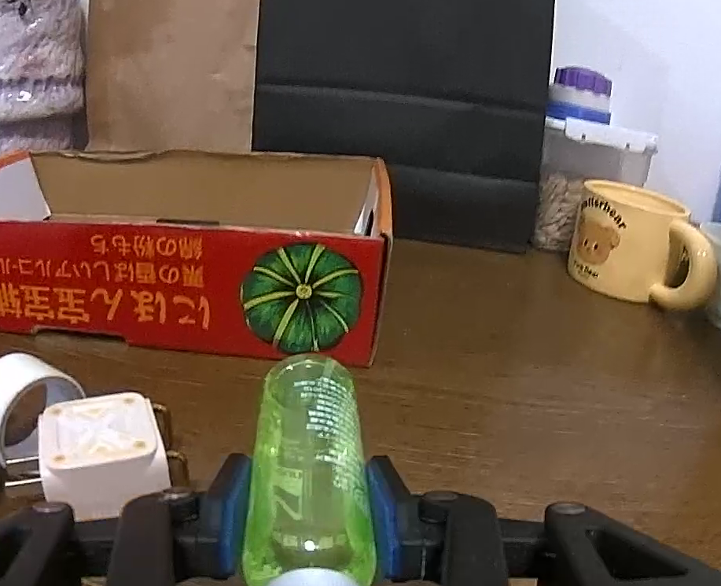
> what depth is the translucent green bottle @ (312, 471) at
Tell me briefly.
About 121 mm.
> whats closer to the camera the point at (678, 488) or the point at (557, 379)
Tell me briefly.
The closer one is the point at (678, 488).
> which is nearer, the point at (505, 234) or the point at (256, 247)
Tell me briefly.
The point at (256, 247) is closer to the camera.
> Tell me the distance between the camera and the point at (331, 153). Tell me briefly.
Somewhere near 498 mm.
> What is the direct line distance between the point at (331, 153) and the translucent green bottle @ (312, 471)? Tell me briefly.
The distance is about 409 mm.
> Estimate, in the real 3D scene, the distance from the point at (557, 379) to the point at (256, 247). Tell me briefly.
The distance is about 174 mm.
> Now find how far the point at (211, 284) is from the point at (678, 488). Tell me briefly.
The distance is about 239 mm.
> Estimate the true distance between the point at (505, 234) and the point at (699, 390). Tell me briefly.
I get 235 mm.
